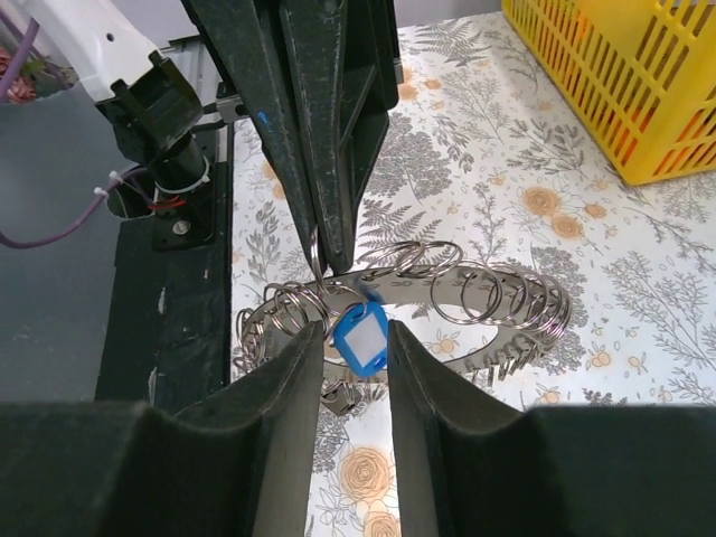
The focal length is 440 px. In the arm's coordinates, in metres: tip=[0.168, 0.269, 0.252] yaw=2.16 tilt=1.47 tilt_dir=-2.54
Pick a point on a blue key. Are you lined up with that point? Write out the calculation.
Blue key: pixel (361, 330)
Where the gripper would land if lowered straight down: (355, 335)
Error right in the picture ≈ 0.002 m
Error up in the picture ≈ 0.002 m
Picture right, in the arm's axes = (cos(yaw), sin(yaw)) = (cos(2.16), sin(2.16)) = (-0.556, 0.831)
Picture up, in the arm's axes = (-sin(yaw), cos(yaw)) = (-0.831, -0.556)
Move = error right * picture right + error up * picture up = 0.002 * (-0.556, 0.831) + 0.002 * (-0.831, -0.556) = (-0.003, 0.001) m
Goal = tip + move = (0.168, 0.269) + (-0.003, 0.001) = (0.165, 0.270) m
Length of the move = sqrt((-0.003)^2 + 0.001^2) = 0.003 m
Lined up (within 0.02 m)? 0.003 < 0.02, so yes
